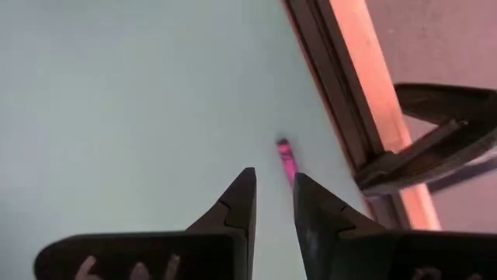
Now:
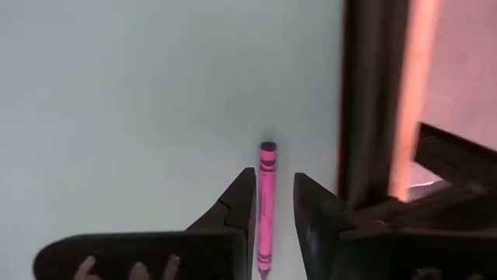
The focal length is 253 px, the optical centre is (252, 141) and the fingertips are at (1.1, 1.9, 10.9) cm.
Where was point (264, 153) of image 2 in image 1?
[280, 147]
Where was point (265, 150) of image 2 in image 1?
[280, 145]
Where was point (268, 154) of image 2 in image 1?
[283, 147]
